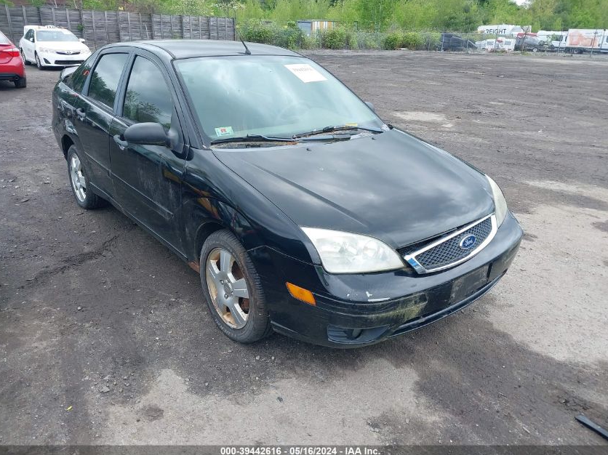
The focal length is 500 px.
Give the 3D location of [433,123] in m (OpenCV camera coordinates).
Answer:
(2.78, -2.24, 10.76)

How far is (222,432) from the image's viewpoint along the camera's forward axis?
255cm

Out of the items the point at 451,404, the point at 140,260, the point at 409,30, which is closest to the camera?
the point at 451,404

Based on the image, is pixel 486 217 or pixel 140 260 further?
pixel 140 260

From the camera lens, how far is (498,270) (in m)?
3.13

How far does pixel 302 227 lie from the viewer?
2645mm

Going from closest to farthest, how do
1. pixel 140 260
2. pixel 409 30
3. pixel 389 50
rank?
pixel 140 260 < pixel 389 50 < pixel 409 30

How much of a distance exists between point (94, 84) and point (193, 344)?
9.33 feet

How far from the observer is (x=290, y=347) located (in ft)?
10.6

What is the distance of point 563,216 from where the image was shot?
554 cm

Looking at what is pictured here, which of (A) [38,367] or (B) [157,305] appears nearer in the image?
(A) [38,367]

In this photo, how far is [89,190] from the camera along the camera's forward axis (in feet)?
16.6

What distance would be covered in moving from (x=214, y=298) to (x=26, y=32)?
67.1 feet

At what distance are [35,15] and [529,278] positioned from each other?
30.8 metres

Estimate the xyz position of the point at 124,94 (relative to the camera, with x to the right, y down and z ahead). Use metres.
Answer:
(-1.47, -1.09, 4.11)

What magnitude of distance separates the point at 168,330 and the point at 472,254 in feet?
6.65

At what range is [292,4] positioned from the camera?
2700 inches

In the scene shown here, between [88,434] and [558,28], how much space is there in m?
78.2

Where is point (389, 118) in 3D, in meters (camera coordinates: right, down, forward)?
(1.89, -2.42, 11.08)

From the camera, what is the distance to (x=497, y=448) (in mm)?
2463

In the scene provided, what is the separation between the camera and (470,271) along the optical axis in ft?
9.40

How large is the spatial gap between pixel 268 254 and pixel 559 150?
7684mm

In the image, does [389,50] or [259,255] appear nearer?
[259,255]
